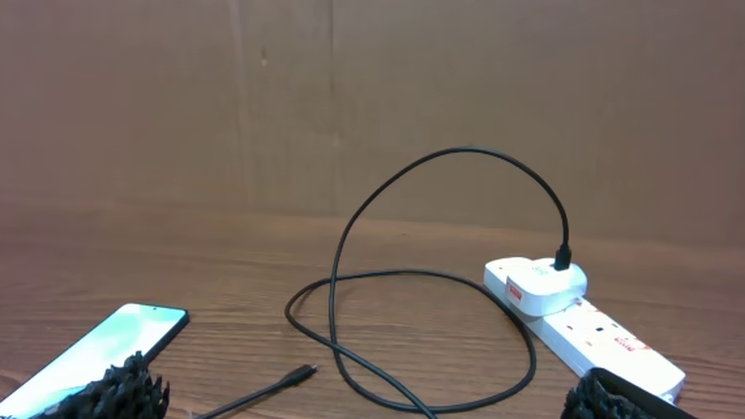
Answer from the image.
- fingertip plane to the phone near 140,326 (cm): 24.7
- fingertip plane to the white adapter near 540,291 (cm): 24.4
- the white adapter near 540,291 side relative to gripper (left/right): right
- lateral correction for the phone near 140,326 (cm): left: 22.1
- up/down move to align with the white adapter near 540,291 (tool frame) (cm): down: 12.8
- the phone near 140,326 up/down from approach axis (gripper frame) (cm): down: 17.1
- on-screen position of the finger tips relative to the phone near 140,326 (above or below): below
